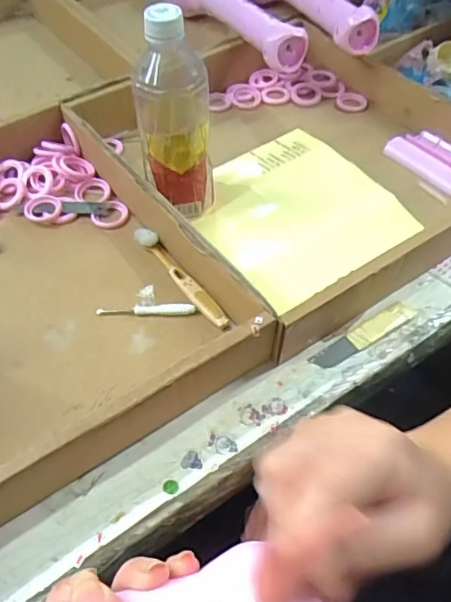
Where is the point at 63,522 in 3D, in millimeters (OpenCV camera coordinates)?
(-111, 152, 347)

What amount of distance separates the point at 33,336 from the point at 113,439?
13.0 centimetres

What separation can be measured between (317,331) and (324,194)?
183 millimetres

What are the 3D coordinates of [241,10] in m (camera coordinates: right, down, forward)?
(0.019, -0.350, 0.656)

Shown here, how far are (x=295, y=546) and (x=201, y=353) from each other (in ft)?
0.66

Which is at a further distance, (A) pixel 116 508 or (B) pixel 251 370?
(B) pixel 251 370

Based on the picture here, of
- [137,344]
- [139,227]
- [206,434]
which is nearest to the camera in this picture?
[206,434]

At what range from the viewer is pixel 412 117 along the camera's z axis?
63.3cm

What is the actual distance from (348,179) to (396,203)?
0.06 m

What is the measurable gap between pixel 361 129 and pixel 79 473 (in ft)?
1.64

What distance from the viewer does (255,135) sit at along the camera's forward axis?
24.84 inches

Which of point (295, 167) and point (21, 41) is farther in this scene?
point (21, 41)

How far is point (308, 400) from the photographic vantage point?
413mm

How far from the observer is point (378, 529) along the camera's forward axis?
0.665 feet

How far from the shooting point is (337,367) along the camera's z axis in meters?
0.43

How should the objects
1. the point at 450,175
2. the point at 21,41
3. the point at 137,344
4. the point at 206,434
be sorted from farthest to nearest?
the point at 21,41, the point at 450,175, the point at 137,344, the point at 206,434

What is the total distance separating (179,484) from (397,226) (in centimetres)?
32.8

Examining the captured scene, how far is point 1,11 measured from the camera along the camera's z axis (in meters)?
0.77

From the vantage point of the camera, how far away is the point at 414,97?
625 millimetres

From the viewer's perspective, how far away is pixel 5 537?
0.34 meters

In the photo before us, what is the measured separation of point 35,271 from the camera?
489 millimetres

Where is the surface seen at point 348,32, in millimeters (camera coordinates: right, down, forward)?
(136, -299, 609)

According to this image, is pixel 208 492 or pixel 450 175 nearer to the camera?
pixel 208 492
